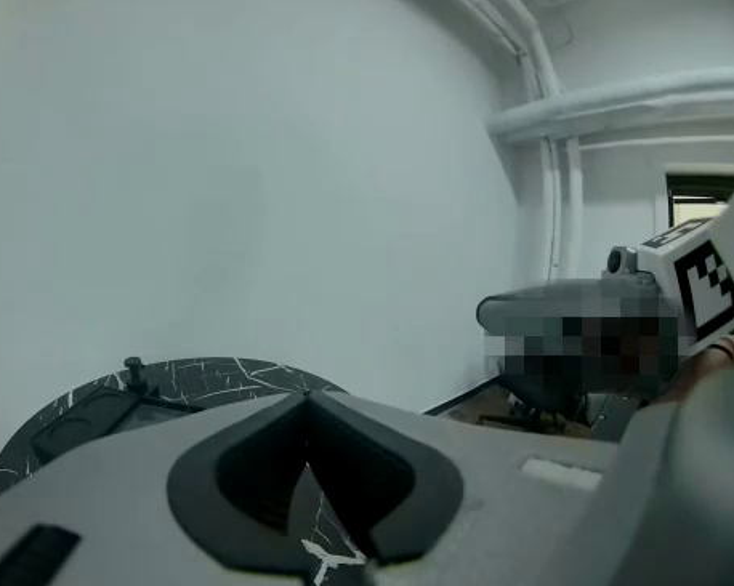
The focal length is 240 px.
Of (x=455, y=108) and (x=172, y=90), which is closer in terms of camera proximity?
(x=172, y=90)

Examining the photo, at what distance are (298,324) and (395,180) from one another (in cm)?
78.5

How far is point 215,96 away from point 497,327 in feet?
3.333

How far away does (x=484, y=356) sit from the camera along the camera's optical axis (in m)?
1.776

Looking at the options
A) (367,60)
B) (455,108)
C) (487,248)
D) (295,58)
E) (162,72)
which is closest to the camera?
(162,72)

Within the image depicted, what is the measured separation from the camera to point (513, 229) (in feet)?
5.790

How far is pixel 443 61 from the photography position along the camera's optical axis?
117.4cm

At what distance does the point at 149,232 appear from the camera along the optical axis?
1.806ft

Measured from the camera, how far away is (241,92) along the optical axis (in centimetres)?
62.1

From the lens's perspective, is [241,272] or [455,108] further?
[455,108]

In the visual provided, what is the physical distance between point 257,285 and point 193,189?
40.5 cm

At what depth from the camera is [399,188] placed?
3.614 ft

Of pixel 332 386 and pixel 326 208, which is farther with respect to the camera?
pixel 326 208

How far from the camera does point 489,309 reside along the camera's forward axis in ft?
0.581

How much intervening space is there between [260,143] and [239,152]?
8.8 cm

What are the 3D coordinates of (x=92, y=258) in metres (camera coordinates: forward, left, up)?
(0.445, 0.842, 0.088)

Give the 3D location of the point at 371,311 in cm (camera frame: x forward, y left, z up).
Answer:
(111.3, -1.9, -8.4)

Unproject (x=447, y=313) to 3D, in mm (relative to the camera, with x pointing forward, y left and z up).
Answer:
(1433, -472, -119)

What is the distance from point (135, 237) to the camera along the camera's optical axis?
524 millimetres

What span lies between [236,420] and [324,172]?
0.965 meters

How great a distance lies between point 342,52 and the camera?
0.809 metres

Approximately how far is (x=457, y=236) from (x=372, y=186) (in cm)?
63.5

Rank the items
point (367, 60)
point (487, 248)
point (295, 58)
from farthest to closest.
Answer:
point (487, 248) > point (367, 60) > point (295, 58)
